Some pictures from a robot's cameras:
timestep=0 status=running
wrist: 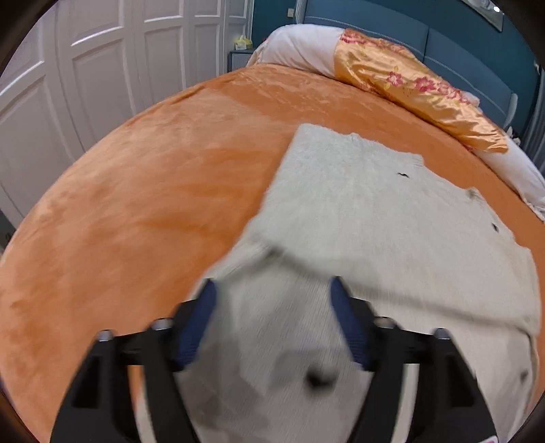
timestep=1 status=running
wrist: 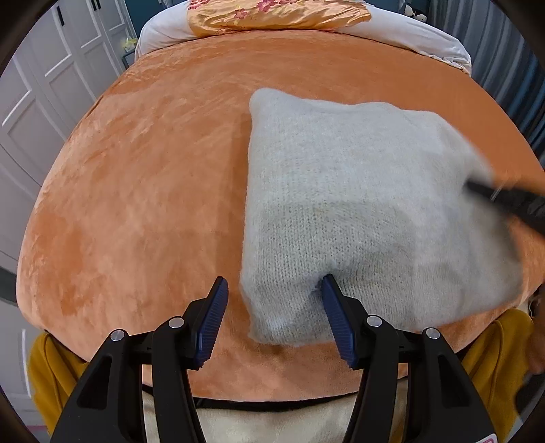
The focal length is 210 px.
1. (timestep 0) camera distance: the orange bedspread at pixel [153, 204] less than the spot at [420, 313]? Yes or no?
No
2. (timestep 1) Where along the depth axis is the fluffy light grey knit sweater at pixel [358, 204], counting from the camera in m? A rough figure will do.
0.12 meters
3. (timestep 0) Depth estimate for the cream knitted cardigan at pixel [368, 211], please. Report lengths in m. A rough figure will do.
0.19 meters
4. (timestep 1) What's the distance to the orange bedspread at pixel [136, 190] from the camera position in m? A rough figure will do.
0.23 meters
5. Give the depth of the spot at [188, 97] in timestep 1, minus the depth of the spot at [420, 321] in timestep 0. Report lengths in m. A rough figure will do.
0.20 meters
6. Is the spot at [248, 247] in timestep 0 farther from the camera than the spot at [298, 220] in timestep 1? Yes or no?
Yes
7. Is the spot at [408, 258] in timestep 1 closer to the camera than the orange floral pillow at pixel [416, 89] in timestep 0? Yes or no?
Yes
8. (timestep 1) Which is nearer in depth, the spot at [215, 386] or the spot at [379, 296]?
The spot at [379, 296]
